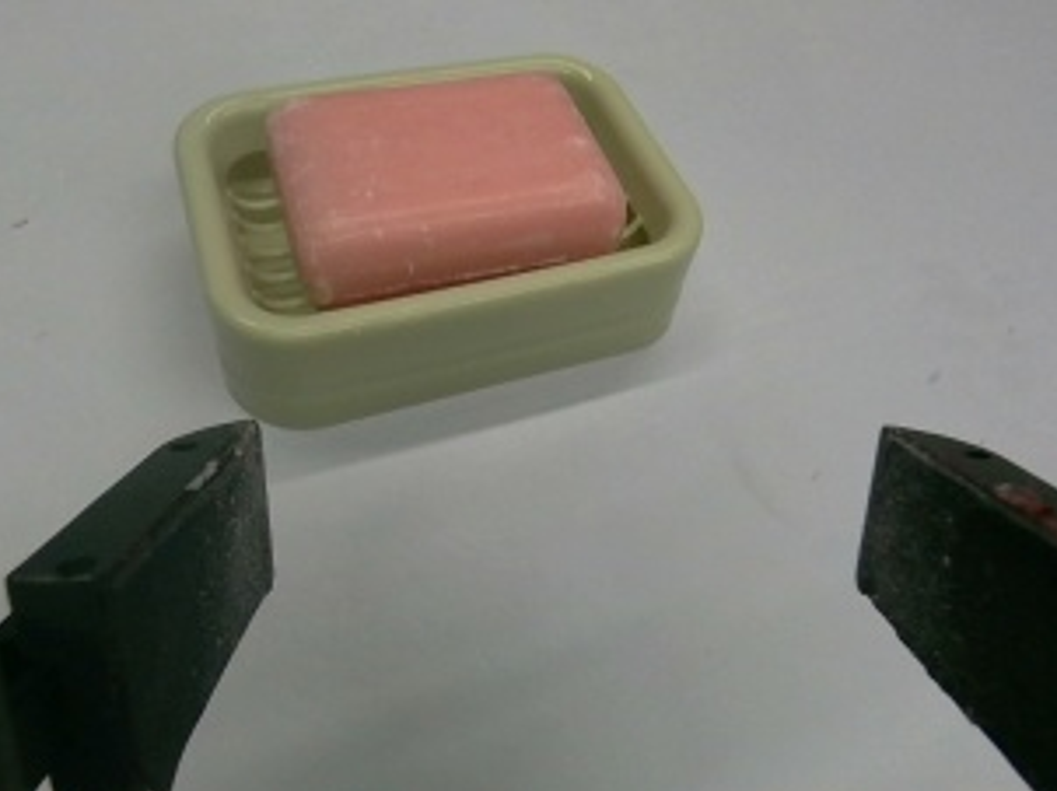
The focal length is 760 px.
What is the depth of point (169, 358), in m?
0.19
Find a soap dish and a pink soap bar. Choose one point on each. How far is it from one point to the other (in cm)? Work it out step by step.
Soap dish: at (323, 365), depth ≈ 16.8 cm
Pink soap bar: at (446, 176), depth ≈ 17.1 cm
Difference across the image ≈ 5.1 cm
Depth difference = 17.1 - 16.8 = 0.3 cm
Distance = √(difference across the image² + depth difference²) = √(5.1² + 0.3²) = 5.1 cm
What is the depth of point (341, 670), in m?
0.16
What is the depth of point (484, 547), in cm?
17.3
